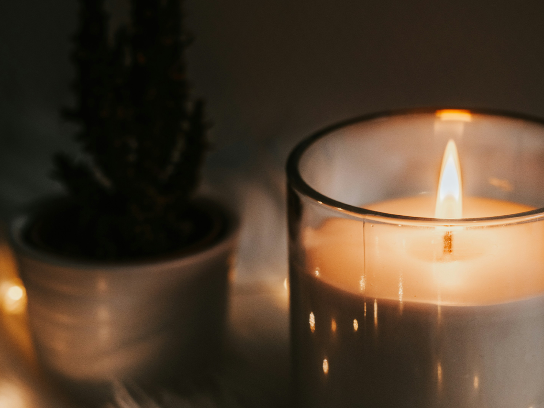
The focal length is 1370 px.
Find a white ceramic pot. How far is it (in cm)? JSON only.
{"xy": [127, 311], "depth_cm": 40.9}
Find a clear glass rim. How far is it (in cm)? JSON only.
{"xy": [428, 220], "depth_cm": 31.0}
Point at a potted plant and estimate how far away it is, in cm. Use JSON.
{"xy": [127, 186], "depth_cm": 40.8}
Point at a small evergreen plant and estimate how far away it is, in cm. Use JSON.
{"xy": [131, 99], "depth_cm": 41.3}
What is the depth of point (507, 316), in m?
0.320
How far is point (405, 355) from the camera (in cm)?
32.5
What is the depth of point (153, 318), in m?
0.412
